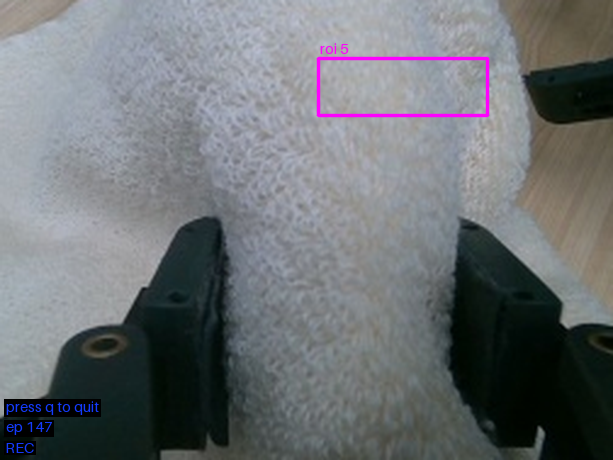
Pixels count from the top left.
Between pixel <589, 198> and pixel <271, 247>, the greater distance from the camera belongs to pixel <589, 198>.
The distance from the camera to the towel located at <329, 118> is 8.9 cm.
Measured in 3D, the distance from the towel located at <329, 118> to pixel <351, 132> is 0.5 cm.
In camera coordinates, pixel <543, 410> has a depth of 7.8 cm.
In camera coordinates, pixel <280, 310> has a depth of 8.7 cm.
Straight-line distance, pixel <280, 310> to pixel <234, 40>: 4.9 cm.
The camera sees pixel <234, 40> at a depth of 9.5 cm.
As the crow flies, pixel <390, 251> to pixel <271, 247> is 2.0 cm.
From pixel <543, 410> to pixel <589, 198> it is 17.5 cm.
